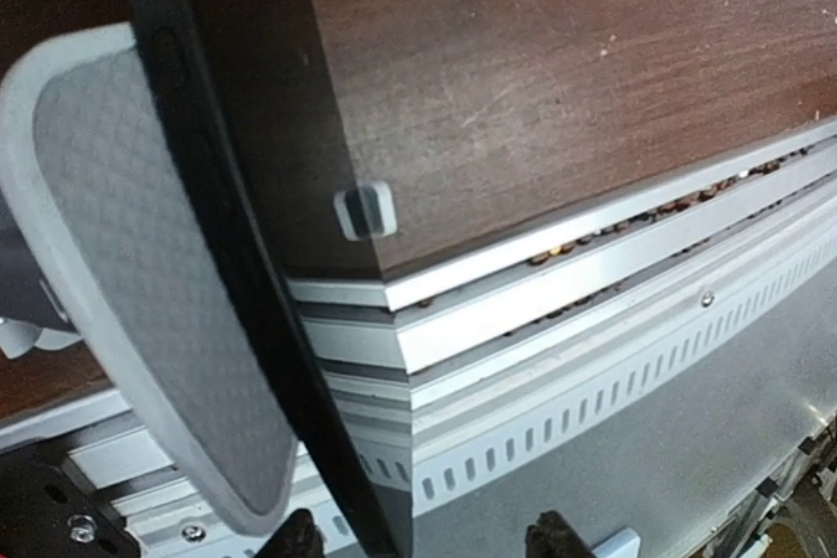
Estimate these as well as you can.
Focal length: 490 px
If you covered the right half of this photo with your hand, would most of the aluminium rail located at x=599, y=294 still be visible?
a. yes
b. no
Answer: b. no
One statement says the aluminium rail located at x=599, y=294 is right of the image centre; another says it is left. Which should be accepted, the first or the second?
a. the second
b. the first
Answer: b. the first
In a depth map coloured red for near and blue for far, would the small grey clip located at x=363, y=210 be bluer than the aluminium rail located at x=599, y=294?
a. no
b. yes
Answer: a. no
Subtracting the camera distance of the small grey clip located at x=363, y=210 from that of the aluminium rail located at x=599, y=294, is the result negative or positive?
a. negative
b. positive
Answer: b. positive
